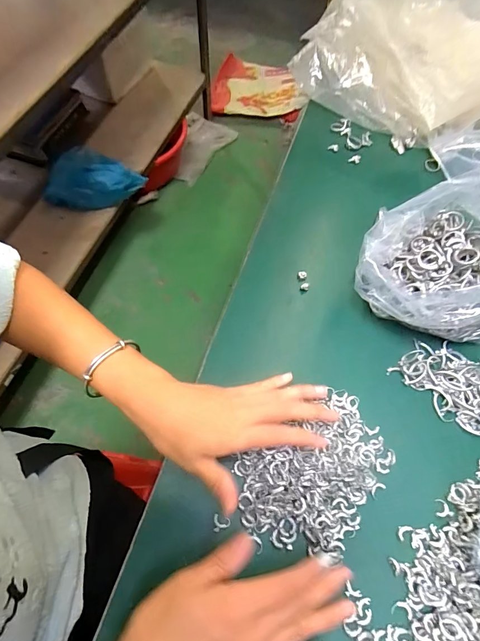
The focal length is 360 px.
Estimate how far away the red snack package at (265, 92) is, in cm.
154.7
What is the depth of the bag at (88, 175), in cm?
106.0
